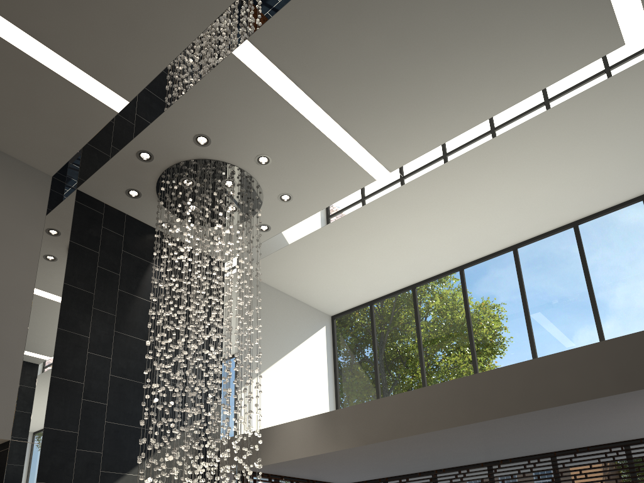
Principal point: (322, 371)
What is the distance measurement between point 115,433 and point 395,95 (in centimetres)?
470

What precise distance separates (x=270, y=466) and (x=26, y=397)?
10.0 ft

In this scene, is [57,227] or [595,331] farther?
[595,331]

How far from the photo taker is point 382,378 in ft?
29.9

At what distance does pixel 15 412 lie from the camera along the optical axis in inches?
212

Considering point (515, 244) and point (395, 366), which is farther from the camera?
point (395, 366)

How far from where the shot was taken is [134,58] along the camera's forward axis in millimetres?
4934

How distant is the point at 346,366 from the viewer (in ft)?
31.8

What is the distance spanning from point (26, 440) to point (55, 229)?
246 centimetres

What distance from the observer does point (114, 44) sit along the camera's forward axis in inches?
189

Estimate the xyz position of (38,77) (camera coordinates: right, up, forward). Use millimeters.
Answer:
(-2655, 2762, 5081)

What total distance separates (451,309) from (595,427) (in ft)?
10.9

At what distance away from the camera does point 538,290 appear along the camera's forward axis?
25.4 feet

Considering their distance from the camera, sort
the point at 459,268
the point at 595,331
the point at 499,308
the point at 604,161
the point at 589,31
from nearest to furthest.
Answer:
the point at 589,31
the point at 604,161
the point at 595,331
the point at 499,308
the point at 459,268

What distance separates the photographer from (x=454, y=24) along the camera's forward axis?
4.74 metres

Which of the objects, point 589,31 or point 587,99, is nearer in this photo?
point 589,31

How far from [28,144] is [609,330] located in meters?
7.22

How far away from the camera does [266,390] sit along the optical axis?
8.30 m

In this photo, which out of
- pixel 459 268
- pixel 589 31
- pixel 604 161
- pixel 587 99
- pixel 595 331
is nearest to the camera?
pixel 589 31

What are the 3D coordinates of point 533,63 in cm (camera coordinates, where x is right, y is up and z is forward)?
(201, 293, 515)

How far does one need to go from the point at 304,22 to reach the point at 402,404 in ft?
12.3

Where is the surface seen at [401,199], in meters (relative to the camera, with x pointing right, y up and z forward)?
(1.03, 2.23, 6.99)

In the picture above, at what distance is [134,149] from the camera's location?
599 centimetres
